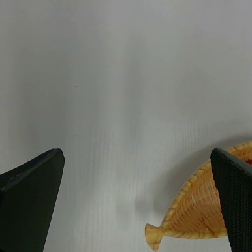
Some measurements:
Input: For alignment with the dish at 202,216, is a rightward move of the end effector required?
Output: yes
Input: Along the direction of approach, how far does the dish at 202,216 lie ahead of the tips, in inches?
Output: 1.4
